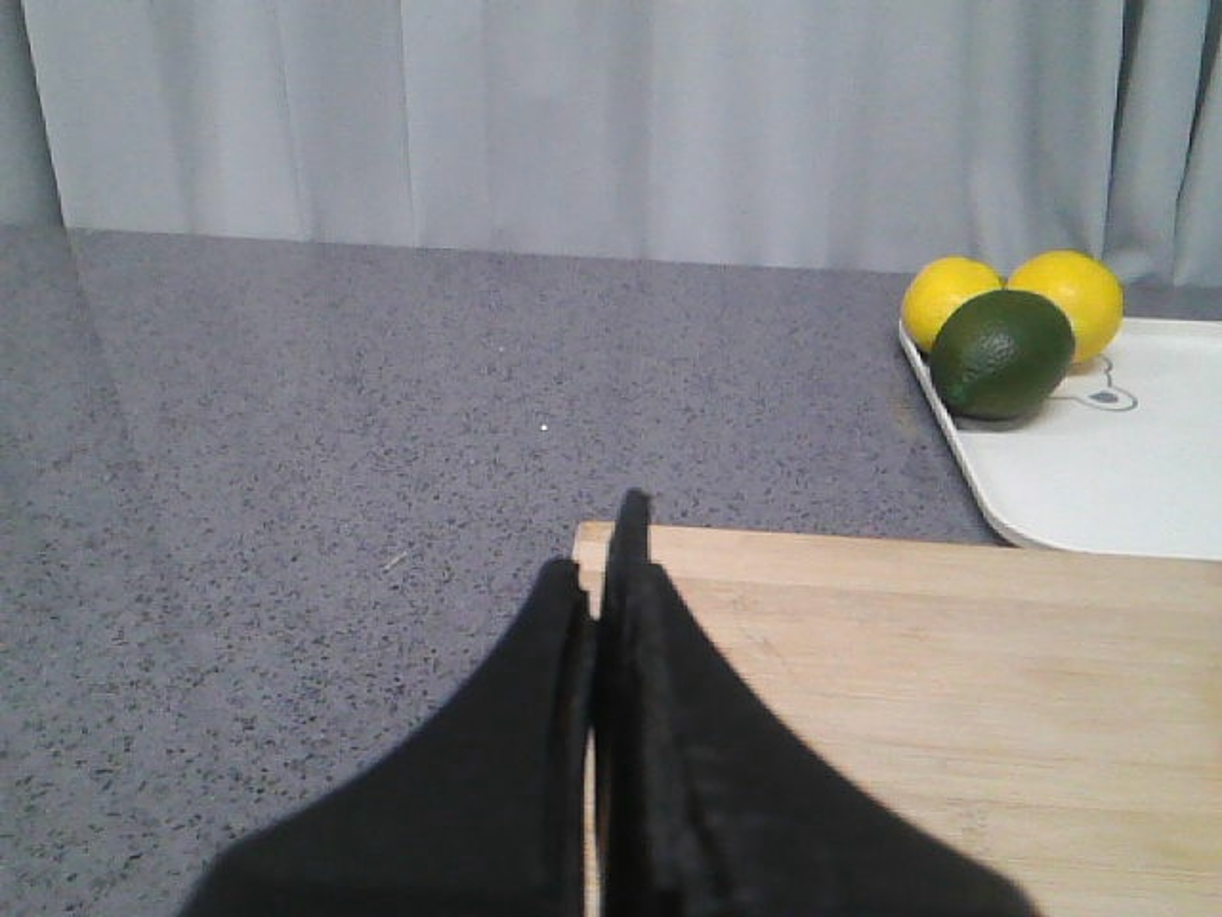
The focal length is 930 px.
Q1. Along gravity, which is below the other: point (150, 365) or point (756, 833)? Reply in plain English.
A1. Point (150, 365) is lower.

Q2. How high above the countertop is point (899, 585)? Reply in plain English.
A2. Its height is 0.016 m.

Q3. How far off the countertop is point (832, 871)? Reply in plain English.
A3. Its height is 0.195 m.

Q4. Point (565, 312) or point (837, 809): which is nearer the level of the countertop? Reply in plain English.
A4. It's point (565, 312).

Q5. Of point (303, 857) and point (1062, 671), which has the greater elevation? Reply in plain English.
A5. Point (303, 857) is higher.

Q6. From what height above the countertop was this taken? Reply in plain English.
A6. It's 0.249 m up.

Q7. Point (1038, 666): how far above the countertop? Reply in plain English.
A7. It's 0.016 m up.

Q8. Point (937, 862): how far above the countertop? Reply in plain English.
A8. Its height is 0.194 m.

